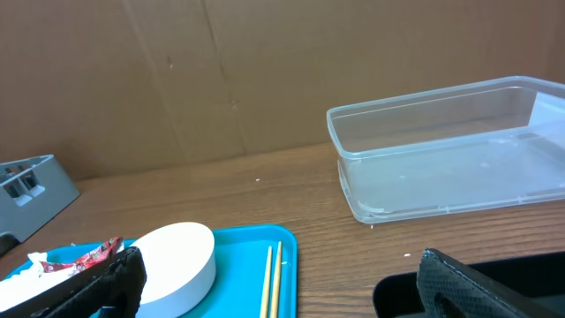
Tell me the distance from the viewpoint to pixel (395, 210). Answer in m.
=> about 0.372 meters
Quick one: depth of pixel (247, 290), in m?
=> about 0.313 meters
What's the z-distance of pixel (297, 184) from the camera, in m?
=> about 0.501 meters
